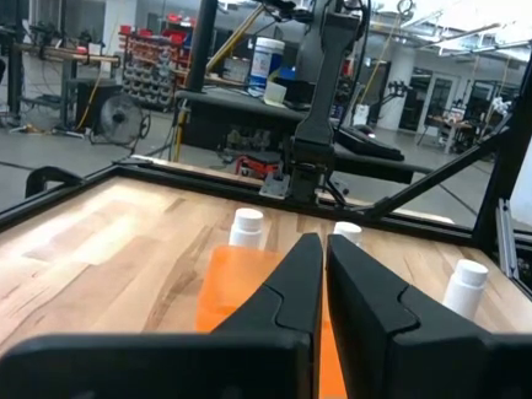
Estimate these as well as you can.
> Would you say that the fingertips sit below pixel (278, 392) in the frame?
No.
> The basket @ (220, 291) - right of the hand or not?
No.
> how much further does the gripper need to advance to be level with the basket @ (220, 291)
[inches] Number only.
8.7
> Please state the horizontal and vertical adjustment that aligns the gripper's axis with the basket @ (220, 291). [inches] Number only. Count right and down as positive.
[-3.0, 6.7]
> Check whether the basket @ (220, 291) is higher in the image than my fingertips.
No.
